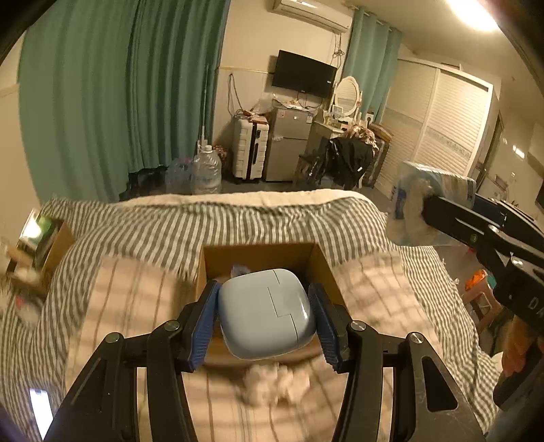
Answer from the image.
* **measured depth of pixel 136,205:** 56.9 centimeters
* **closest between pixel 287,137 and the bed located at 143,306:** the bed located at 143,306
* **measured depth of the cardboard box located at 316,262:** 39.0 centimeters
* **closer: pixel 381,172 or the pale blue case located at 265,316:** the pale blue case located at 265,316
